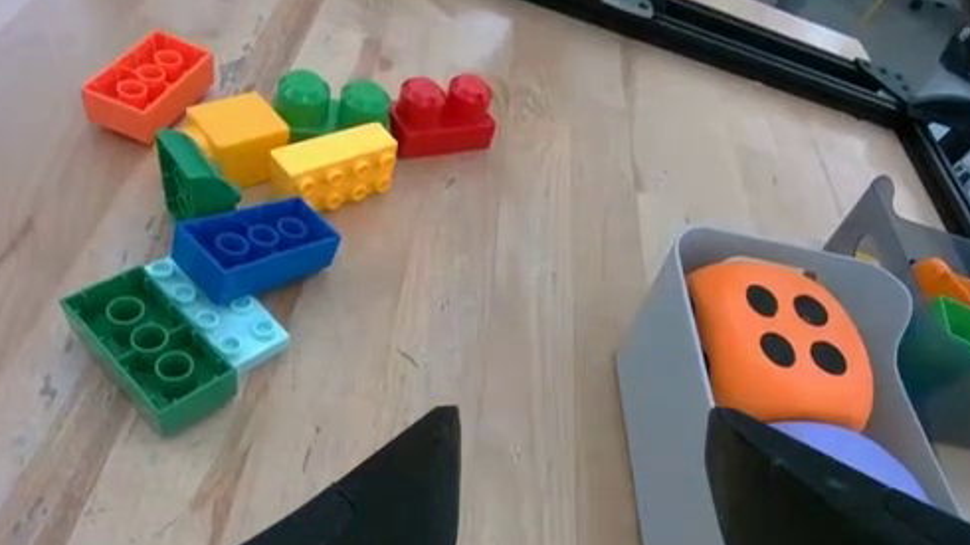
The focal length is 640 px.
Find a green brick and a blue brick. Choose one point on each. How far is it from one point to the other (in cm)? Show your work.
Green brick: at (179, 381), depth ≈ 24.2 cm
Blue brick: at (254, 248), depth ≈ 28.1 cm
Difference across the image ≈ 5.6 cm
Depth difference = 28.1 - 24.2 = 3.9 cm
Straight-line distance = √(difference across the image² + depth difference²) = √(5.6² + 3.9²) = 6.8 cm
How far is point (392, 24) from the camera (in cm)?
46.1
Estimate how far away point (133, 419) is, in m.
0.248
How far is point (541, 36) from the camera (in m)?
0.519
